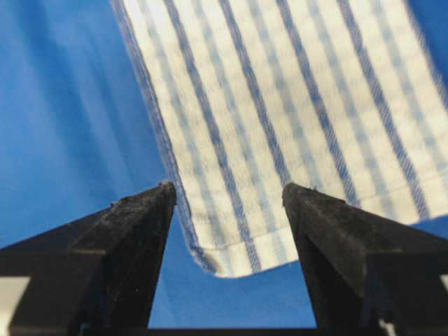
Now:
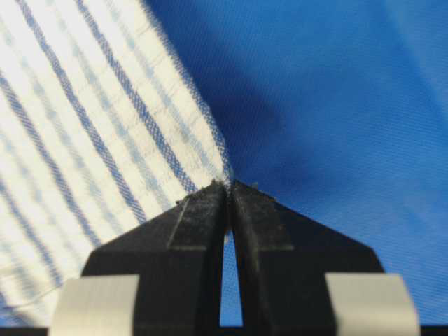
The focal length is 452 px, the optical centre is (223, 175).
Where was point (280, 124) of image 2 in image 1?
out of view
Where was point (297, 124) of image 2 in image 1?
out of view
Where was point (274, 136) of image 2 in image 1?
out of view
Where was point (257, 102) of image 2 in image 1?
out of view
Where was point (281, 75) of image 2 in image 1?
out of view
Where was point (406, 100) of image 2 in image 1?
out of view
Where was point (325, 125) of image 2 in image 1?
out of view
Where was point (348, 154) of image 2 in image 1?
out of view
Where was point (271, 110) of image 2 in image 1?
out of view
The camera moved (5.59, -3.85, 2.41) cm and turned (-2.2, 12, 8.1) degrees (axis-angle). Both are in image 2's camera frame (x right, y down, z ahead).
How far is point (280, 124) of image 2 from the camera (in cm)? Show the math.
Match in image 1: out of view, so can't triangulate
Depth by eye ≈ 19.8 cm
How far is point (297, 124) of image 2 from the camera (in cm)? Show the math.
Match in image 1: out of view, so can't triangulate
Depth by eye ≈ 19.7 cm
